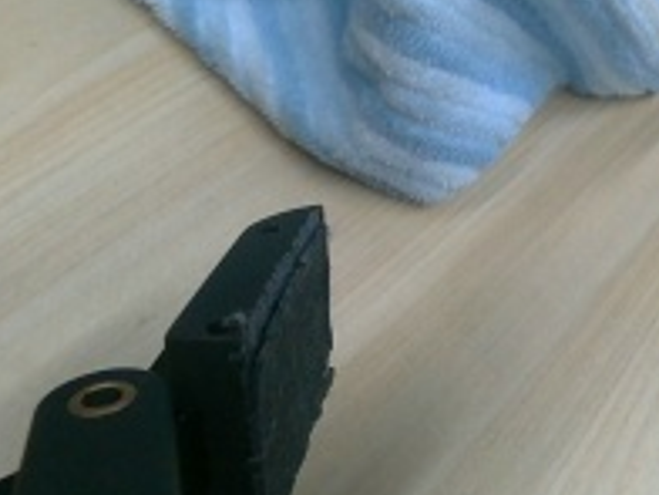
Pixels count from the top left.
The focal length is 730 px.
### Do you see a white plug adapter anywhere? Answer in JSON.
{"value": false}

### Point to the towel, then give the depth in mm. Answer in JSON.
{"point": [415, 15], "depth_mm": 144}

